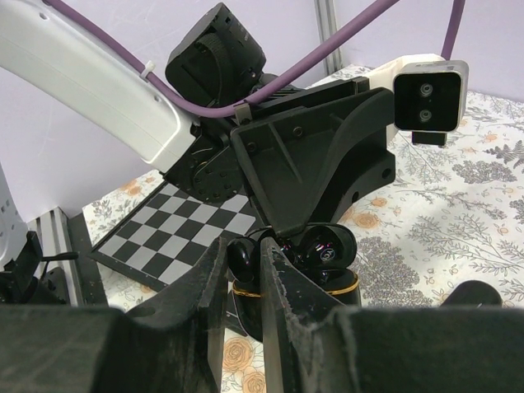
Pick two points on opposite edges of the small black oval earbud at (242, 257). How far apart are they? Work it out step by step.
True size ≈ 1.8 cm
Edge pixels: (240, 236), (245, 281)
Size in pixels = √((245 − 240)² + (281 − 236)²) = 45 px
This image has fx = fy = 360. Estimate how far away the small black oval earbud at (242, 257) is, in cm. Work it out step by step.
Distance from the camera = focal length × true size / size in pixels = 360 × 1.8 / 45 = 14.4 cm
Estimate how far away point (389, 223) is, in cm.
45.8
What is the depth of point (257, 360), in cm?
37.0
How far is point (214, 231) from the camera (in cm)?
51.2
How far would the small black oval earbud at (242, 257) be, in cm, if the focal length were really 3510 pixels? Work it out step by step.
Distance from the camera = focal length × true size / size in pixels = 3510 × 1.8 / 45 = 140.4 cm
